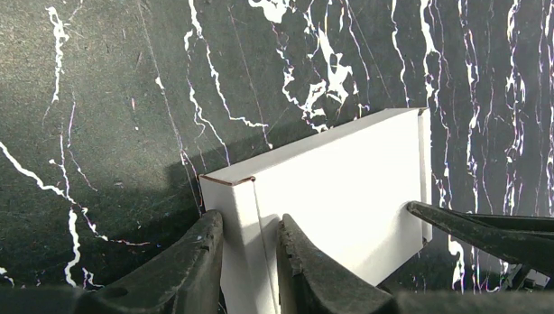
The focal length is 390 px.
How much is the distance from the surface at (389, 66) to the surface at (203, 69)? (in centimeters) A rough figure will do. 13cm
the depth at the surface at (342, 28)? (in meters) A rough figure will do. 0.20m
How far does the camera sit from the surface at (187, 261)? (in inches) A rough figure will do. 4in
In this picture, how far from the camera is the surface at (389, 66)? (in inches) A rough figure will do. 9in
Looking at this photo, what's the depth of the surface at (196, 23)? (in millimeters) 145mm
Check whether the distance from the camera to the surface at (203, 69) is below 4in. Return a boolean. false
